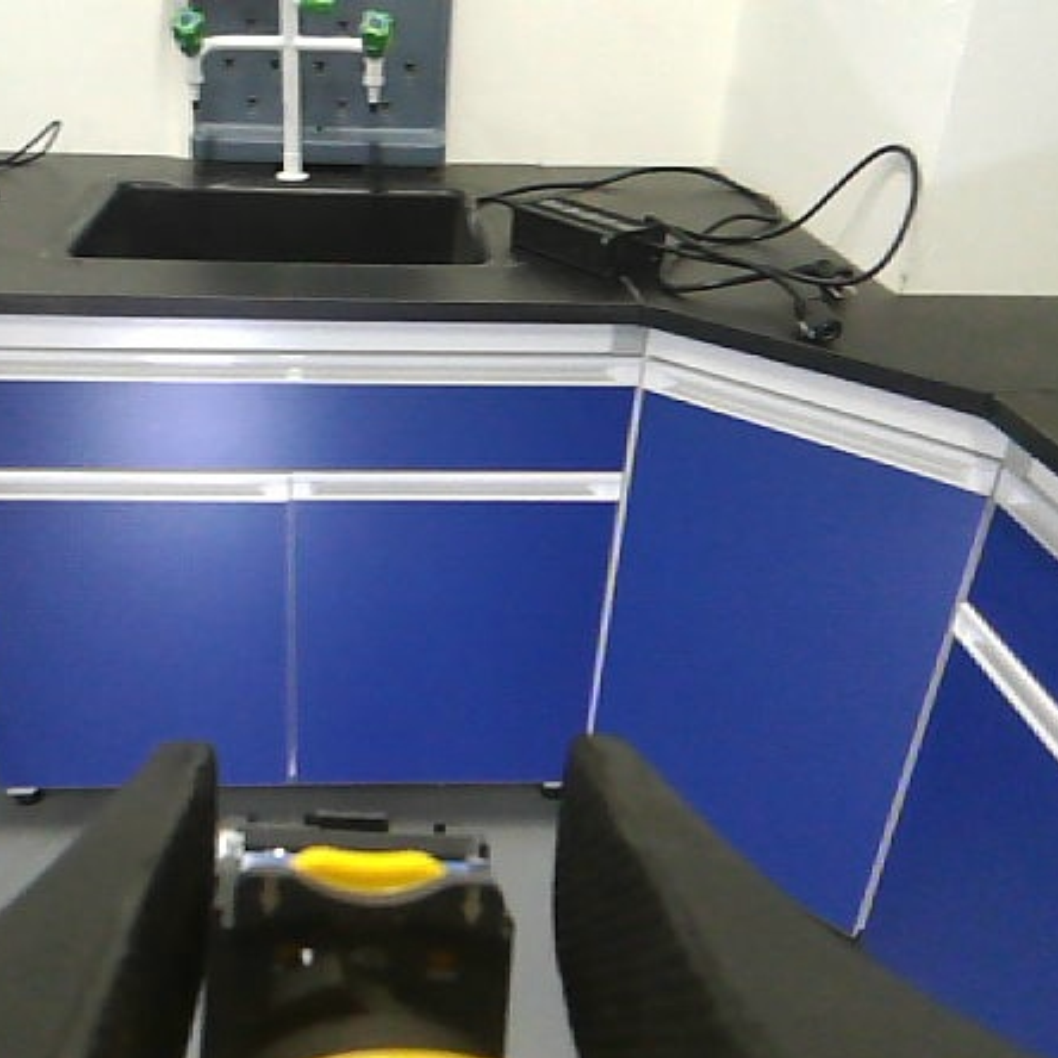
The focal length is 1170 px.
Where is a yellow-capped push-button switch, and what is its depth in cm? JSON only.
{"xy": [353, 870], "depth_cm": 10.4}
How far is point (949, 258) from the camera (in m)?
1.33
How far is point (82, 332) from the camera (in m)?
1.30
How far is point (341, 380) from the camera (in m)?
1.34
